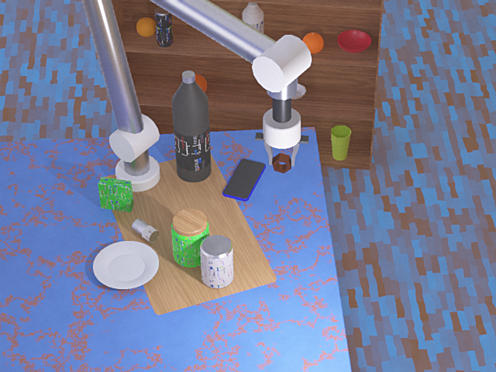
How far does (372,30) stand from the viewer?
408.0 centimetres

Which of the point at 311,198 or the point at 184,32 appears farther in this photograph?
the point at 184,32

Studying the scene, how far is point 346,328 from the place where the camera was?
3.78 meters

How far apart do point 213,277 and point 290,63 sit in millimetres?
587

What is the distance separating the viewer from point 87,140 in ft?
10.68

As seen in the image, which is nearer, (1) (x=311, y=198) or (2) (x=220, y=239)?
(2) (x=220, y=239)

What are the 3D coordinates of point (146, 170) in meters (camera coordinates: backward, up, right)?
(-3.106, 0.038, -0.252)

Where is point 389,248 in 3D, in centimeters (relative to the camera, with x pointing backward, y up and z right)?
(-401.7, -20.1, 45.6)

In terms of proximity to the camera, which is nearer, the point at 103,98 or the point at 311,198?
the point at 311,198

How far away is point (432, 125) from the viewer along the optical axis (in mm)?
4453

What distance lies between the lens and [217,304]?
9.306 ft

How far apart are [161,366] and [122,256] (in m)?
0.35

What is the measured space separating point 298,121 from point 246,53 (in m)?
0.20

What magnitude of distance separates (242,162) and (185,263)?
38.3cm

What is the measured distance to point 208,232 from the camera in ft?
9.48

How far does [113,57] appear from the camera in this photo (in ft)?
9.47

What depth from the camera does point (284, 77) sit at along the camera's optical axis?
8.209 ft
